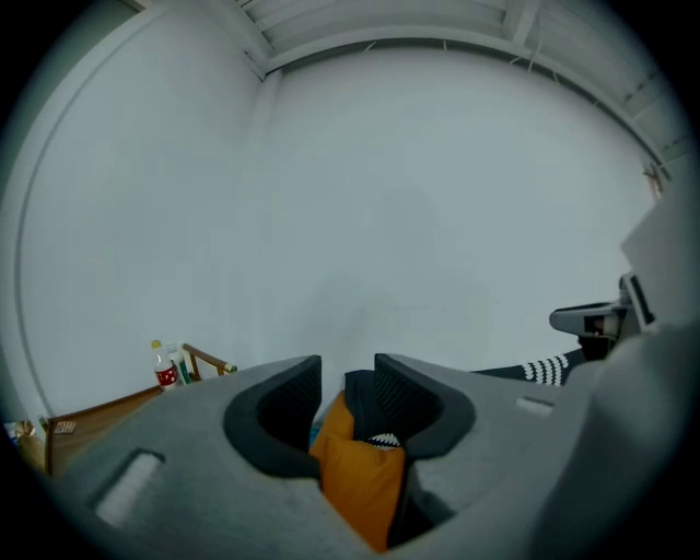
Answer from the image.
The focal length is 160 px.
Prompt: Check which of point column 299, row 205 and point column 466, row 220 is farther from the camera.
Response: point column 299, row 205

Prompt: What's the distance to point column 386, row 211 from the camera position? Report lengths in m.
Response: approx. 0.643 metres

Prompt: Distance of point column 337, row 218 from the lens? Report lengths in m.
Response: approx. 0.692 metres

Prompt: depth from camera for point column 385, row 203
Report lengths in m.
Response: approx. 0.642 metres

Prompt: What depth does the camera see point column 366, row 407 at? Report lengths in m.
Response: approx. 0.562 metres

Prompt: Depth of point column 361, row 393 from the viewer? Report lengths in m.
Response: approx. 0.588 metres

